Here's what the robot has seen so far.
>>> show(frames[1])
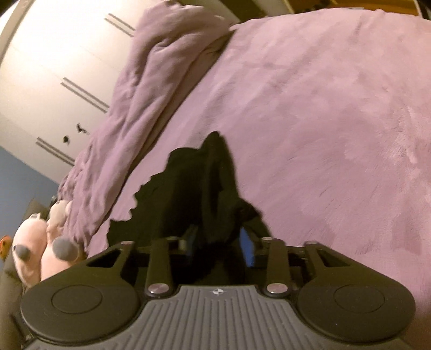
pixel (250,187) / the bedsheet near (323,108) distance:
10.3 centimeters
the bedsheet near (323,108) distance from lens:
15.7 centimeters
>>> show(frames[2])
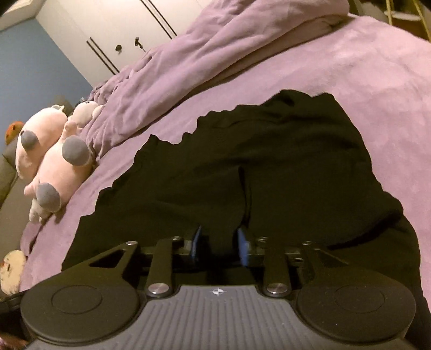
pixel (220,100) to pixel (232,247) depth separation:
22.8 centimeters
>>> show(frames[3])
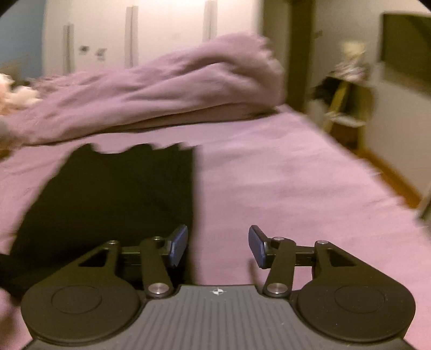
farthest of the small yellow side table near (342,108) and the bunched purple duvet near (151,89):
The small yellow side table
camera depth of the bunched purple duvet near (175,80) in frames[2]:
46.0 centimeters
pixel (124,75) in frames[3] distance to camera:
57.6 centimeters
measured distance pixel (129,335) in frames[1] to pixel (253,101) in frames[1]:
26.1 centimeters
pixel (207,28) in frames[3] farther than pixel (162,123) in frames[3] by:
106.9 centimeters
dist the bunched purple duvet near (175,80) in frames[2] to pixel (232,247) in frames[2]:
46.4 centimeters
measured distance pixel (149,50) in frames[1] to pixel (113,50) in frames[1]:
161.3 centimeters
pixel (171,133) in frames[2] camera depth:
37.8 centimeters
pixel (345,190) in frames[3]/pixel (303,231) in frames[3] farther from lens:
Pixel (345,190) in frames[3]
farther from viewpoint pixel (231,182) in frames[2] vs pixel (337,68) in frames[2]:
Pixel (337,68) in frames[2]
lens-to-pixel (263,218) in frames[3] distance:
22.3 centimeters
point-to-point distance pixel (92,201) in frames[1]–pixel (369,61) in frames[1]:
77.2 centimeters
